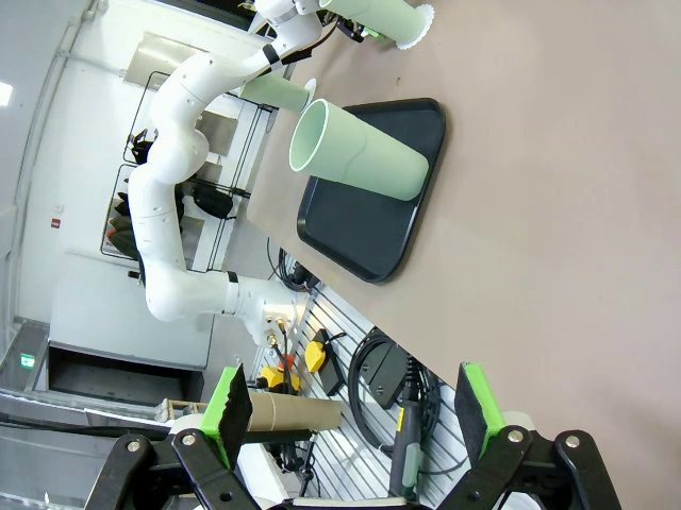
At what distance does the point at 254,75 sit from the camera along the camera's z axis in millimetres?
746

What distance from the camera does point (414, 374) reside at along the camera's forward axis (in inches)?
23.90

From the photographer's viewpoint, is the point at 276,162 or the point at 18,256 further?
the point at 18,256

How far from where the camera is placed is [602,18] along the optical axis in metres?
0.269

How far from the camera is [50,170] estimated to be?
10.735 feet

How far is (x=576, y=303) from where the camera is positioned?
0.280 metres

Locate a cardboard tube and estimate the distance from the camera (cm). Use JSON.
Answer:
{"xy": [286, 412], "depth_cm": 70.1}

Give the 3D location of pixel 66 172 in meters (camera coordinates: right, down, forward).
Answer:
(-3.002, -1.017, 3.362)

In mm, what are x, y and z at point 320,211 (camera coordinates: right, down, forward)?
(-39, -98, 699)

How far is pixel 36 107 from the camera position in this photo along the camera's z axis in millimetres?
2909

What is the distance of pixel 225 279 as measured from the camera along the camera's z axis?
3.087 feet

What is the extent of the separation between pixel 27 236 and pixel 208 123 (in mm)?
2486

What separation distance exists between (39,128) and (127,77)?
111.7cm

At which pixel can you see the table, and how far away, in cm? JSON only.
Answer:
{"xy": [553, 158], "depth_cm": 32.0}

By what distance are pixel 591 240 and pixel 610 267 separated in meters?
0.030

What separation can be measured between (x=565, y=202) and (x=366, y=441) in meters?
0.565

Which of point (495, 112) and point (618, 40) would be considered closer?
point (618, 40)

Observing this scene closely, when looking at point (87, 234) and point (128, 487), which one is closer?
point (128, 487)

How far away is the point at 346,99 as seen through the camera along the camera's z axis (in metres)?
0.709
